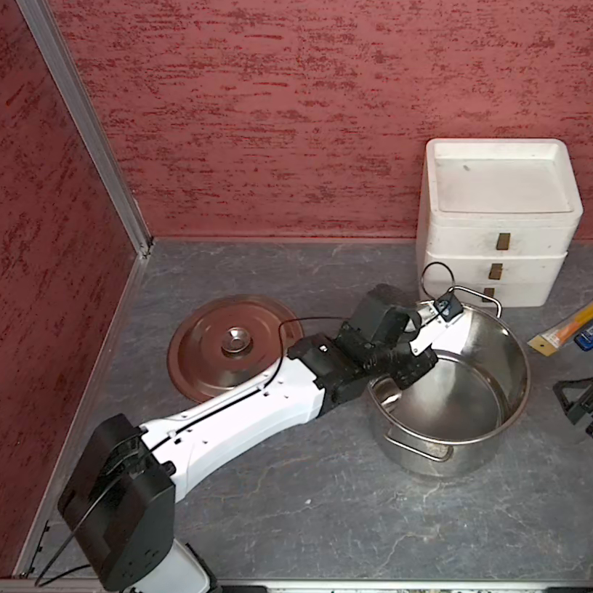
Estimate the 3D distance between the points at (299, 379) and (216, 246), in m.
0.760
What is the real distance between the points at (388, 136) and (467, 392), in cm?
52.4
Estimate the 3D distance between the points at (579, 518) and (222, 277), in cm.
84.1
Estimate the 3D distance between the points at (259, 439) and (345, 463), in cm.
41.1
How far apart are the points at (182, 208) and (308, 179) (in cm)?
30.8
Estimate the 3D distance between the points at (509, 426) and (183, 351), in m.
0.634
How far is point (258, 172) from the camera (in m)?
1.121
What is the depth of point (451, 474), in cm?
88.7
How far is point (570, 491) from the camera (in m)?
0.872
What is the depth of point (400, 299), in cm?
67.5
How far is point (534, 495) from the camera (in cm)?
86.9
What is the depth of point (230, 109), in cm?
100.4
